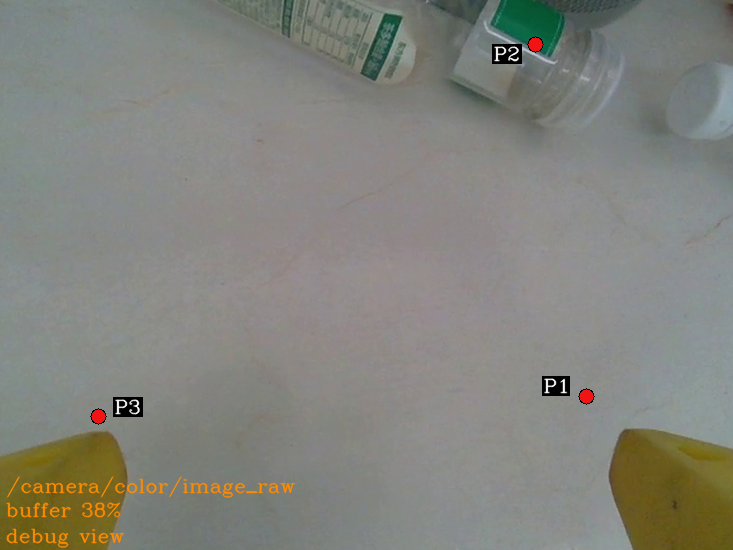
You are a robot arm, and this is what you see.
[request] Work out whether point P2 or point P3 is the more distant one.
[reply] Point P2.
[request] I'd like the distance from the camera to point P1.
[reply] 8.5 in.
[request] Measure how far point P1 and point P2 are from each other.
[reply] 5.8 in.
